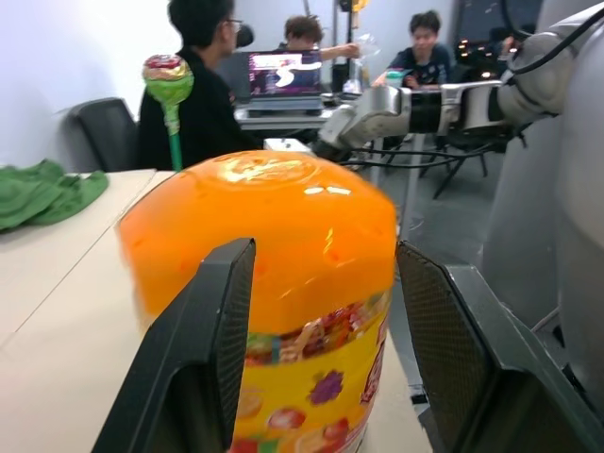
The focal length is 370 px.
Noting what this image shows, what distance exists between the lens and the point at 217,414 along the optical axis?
66mm

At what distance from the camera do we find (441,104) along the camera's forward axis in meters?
0.448

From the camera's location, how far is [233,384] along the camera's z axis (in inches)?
2.83

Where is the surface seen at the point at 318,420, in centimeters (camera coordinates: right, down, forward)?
(0.7, 8.5, 16.3)

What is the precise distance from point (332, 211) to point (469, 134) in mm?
376

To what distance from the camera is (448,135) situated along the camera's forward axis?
1.534 feet

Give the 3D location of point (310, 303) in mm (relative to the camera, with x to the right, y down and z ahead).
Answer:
(3, 27, 133)

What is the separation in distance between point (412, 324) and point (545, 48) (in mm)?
377

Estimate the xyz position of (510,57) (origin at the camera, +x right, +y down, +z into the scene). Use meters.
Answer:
(0.221, -0.182, 0.390)

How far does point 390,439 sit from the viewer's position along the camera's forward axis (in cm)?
26.8

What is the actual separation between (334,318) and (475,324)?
0.265ft

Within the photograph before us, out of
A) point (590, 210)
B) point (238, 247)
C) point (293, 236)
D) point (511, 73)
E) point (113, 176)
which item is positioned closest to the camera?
point (238, 247)

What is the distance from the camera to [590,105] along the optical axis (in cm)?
28.6

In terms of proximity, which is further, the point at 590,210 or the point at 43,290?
the point at 43,290

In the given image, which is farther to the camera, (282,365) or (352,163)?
(352,163)

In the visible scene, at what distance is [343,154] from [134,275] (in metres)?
0.389

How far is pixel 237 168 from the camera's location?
0.578 ft

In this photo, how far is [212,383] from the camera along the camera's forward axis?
6.2 centimetres

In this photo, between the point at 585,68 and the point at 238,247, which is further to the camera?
the point at 585,68

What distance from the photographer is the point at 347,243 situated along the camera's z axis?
140mm

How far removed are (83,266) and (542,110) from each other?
57.4 cm

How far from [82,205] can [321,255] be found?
632mm

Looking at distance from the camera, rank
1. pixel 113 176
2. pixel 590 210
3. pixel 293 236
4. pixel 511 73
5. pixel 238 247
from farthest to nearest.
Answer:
pixel 113 176 > pixel 511 73 > pixel 590 210 > pixel 293 236 > pixel 238 247
